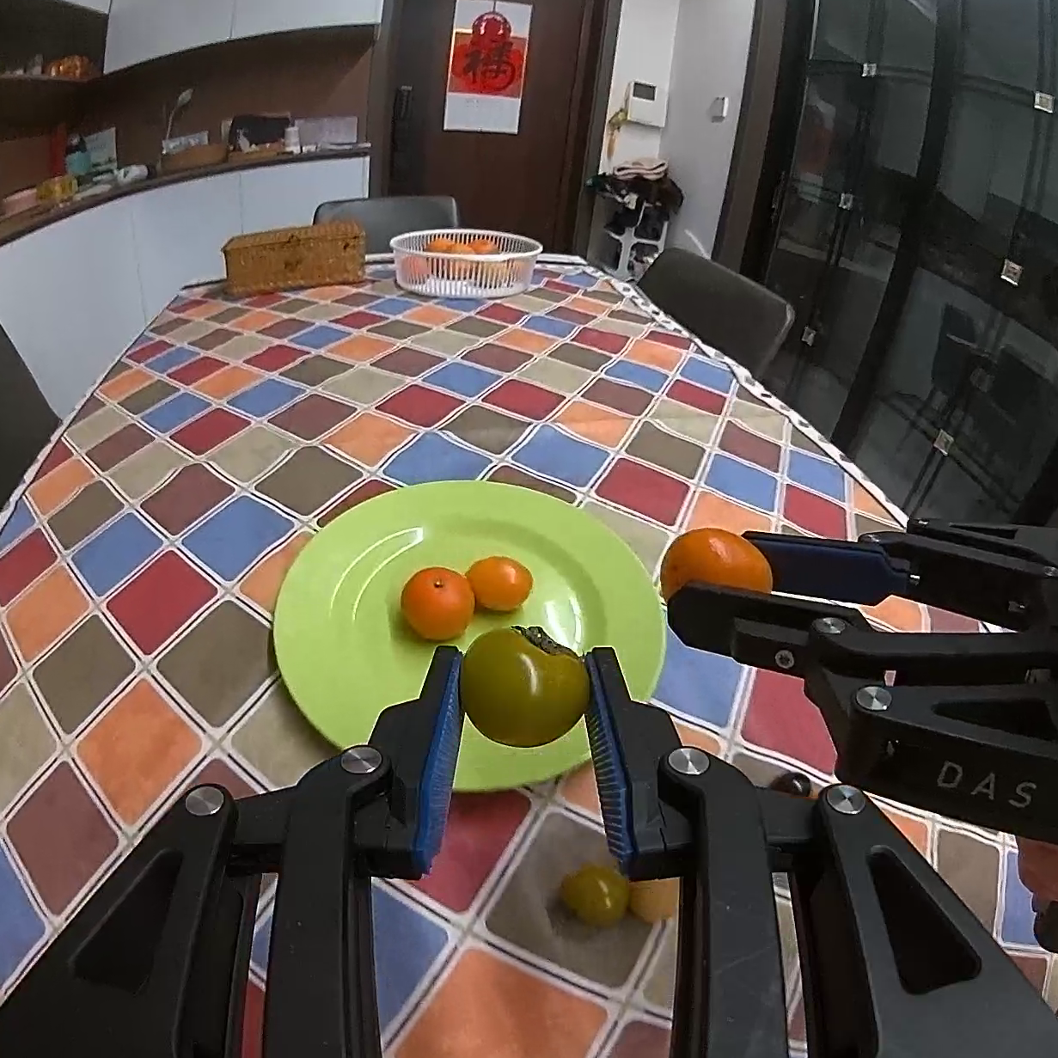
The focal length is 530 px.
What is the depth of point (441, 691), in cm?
10.3
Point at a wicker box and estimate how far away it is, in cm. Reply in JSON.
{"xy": [321, 252], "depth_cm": 76.2}
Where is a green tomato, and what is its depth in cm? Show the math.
Pixel: (522, 687)
Edges: (460, 686), (588, 686)
Size in pixels = 588 - 460 = 128 px
True size ≈ 2.7 cm
Depth = focal length · true size / size in pixels = 530 · 2.7 / 128 = 11.2 cm
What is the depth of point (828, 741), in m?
0.254
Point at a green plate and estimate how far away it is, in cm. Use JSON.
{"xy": [350, 656], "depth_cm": 26.4}
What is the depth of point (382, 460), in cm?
41.6
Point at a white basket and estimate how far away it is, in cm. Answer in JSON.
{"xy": [460, 267], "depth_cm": 77.1}
